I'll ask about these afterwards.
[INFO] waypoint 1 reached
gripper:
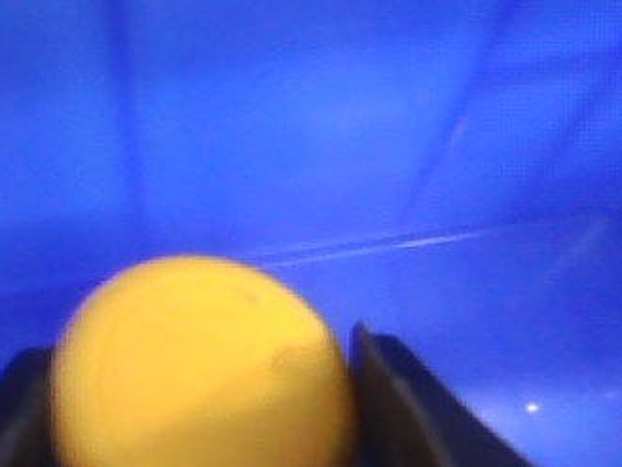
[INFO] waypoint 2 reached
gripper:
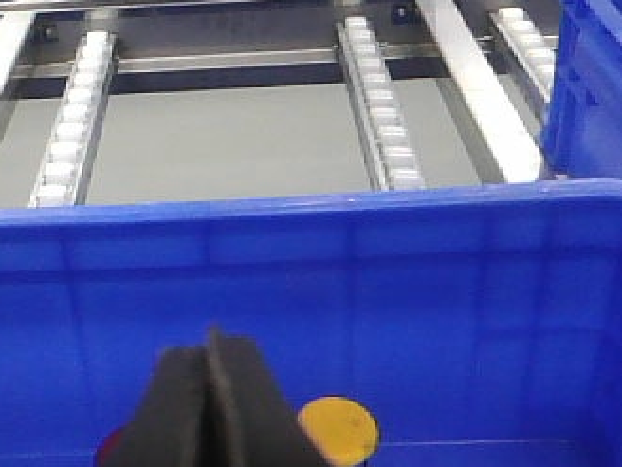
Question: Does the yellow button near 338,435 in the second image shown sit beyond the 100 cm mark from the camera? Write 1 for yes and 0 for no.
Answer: 0

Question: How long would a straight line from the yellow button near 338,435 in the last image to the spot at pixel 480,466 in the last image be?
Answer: 12.0 cm.

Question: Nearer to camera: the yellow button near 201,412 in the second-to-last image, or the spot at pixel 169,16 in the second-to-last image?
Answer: The yellow button near 201,412 in the second-to-last image.

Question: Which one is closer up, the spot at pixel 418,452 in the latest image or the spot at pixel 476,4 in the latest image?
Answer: The spot at pixel 418,452 in the latest image.

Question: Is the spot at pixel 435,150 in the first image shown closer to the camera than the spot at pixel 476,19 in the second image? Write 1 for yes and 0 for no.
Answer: 1

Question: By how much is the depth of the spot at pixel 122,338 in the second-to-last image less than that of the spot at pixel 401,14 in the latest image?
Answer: 100.4 cm.

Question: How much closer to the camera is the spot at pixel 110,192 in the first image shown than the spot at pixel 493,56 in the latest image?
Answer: 91.7 cm.

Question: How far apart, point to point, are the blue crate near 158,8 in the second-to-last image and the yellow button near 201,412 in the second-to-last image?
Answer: 6.6 cm.

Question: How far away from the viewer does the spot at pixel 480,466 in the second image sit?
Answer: 53.2 cm.

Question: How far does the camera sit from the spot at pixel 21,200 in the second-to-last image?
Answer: 18.3 cm.

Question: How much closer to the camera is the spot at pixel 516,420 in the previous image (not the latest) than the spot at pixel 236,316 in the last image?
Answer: 24.2 cm.

